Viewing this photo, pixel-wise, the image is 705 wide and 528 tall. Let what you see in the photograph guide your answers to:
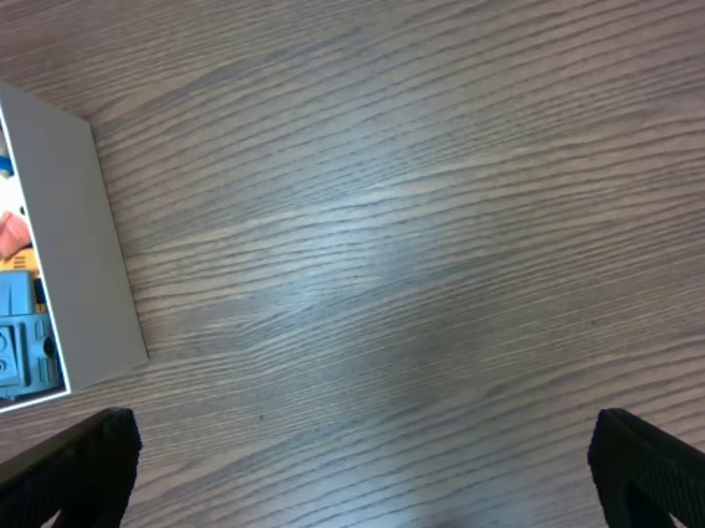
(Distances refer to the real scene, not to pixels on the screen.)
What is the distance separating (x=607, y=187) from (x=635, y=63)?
0.093 metres

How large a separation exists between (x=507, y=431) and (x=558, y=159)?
203mm

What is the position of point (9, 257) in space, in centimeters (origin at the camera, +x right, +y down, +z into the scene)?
(-23.1, -0.4, 32.1)

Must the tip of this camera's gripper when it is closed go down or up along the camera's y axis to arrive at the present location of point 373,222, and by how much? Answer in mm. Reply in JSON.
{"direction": "up", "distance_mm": 65}

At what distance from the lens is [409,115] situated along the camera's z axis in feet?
1.154

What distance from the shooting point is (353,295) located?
354 mm

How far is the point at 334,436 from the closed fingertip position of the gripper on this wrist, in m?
0.276

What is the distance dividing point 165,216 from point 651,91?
1.219 ft

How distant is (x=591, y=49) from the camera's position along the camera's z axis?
344 mm

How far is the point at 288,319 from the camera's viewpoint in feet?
1.171

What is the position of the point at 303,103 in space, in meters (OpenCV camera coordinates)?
(-0.037, -0.120, 0.357)

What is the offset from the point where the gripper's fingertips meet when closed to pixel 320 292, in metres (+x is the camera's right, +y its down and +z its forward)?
(-0.024, -0.013, 0.260)

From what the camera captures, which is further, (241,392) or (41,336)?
(241,392)

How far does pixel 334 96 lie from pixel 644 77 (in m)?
0.227

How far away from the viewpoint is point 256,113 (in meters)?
0.359

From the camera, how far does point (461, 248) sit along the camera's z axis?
0.349 m

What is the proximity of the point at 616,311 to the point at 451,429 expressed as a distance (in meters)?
0.147

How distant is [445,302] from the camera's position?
13.77 inches

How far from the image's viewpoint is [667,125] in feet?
1.118

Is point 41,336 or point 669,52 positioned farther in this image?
point 669,52

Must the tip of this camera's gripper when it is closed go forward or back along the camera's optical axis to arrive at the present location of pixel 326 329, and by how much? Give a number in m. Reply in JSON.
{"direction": "forward", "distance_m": 0.260}

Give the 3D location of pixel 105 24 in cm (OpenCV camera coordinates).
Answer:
(-19.1, -18.5, 36.6)

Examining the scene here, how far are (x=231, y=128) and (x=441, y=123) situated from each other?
15.7 cm

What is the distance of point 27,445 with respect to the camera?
1.210 ft

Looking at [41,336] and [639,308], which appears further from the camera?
[639,308]
